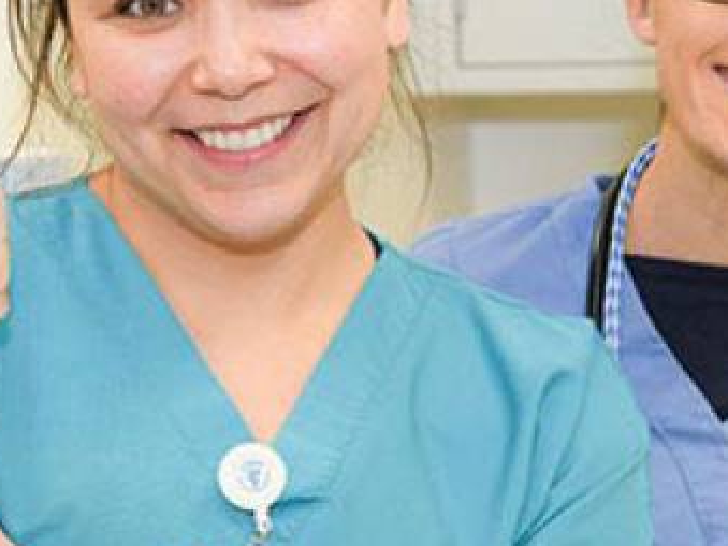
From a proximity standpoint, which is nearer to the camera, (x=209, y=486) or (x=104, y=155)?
(x=209, y=486)

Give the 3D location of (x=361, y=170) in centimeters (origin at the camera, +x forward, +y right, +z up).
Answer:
(171, 0, 10)

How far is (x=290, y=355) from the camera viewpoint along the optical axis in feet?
3.63

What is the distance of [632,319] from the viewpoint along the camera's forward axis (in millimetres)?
1517

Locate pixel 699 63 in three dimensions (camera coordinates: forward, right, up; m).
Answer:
(1.49, 0.27, 0.17)

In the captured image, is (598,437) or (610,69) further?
(610,69)

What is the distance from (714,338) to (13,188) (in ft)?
1.93

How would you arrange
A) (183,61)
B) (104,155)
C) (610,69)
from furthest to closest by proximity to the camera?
1. (610,69)
2. (104,155)
3. (183,61)

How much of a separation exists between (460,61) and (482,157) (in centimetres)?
47

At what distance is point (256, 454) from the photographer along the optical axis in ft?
3.42

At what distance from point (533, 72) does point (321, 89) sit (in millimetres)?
1472

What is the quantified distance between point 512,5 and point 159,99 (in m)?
1.50

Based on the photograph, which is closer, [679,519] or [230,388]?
[230,388]

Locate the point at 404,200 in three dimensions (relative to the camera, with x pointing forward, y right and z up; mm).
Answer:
(2132, 47, 84)

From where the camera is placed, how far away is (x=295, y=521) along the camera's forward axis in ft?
3.40

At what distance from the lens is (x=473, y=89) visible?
8.14 ft

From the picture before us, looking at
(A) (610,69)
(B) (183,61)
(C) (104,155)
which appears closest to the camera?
(B) (183,61)

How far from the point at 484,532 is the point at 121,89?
1.07ft

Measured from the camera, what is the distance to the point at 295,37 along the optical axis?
101 centimetres

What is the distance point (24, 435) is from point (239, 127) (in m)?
0.21

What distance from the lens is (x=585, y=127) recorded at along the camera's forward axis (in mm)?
2902

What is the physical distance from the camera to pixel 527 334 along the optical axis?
1.12 m

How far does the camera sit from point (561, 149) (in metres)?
2.91
